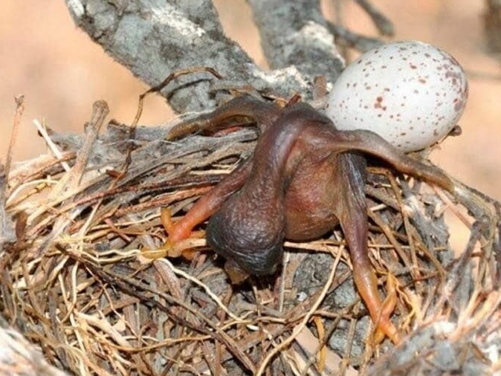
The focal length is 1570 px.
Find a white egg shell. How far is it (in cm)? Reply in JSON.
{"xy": [400, 94], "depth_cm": 24.7}
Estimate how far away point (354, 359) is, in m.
0.255
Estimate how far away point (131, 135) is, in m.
0.258
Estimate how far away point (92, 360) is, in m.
0.254
